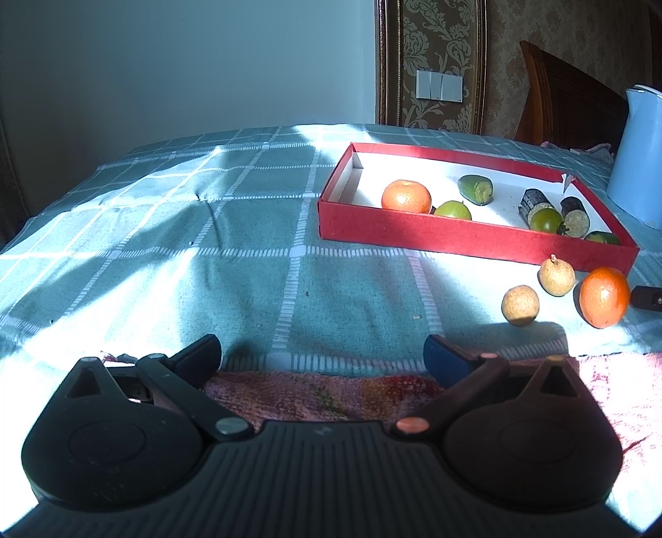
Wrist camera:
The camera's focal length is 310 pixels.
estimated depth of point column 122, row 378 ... 0.08m.
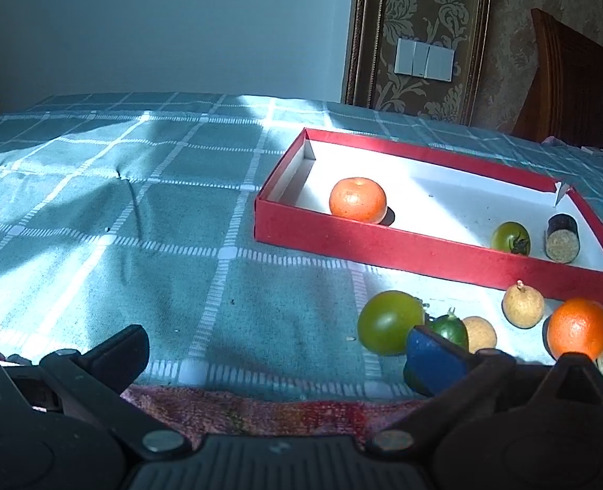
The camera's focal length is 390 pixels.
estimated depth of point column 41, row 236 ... 0.25m.
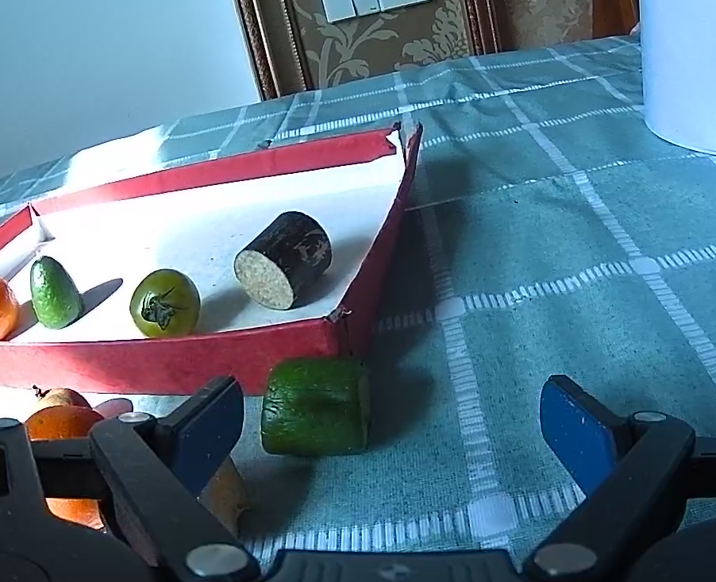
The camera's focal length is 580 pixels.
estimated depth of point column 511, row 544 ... 0.15m.
